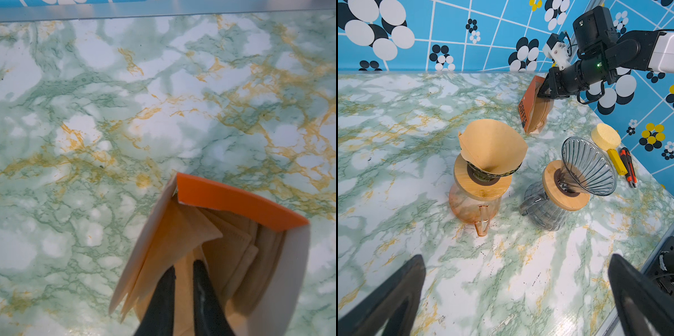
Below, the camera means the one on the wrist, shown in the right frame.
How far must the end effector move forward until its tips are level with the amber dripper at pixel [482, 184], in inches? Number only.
7.7

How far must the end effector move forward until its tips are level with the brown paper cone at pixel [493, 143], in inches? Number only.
9.1

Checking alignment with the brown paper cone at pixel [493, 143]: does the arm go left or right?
left

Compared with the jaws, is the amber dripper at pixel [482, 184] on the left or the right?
left

